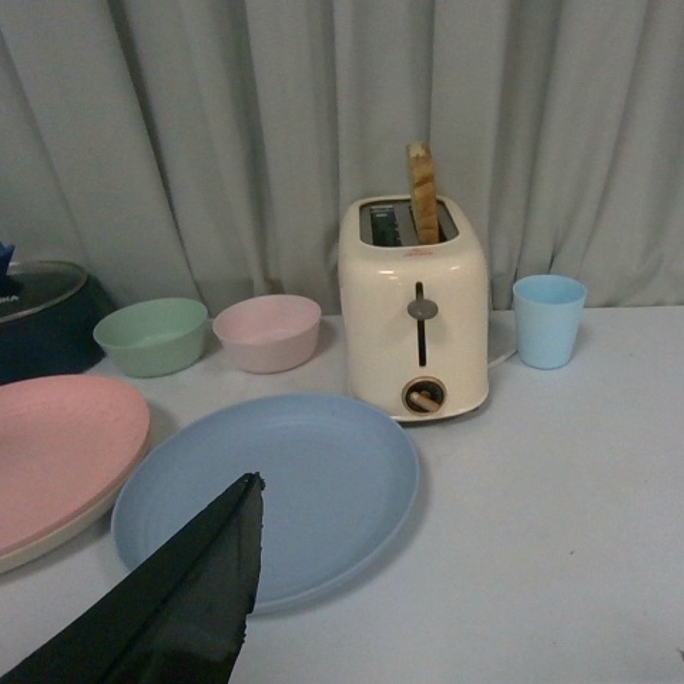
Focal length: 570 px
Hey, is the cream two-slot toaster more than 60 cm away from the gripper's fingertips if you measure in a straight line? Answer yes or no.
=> No.
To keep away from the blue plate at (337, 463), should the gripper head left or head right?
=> Right.
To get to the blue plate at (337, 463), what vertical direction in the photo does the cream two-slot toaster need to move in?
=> Down.
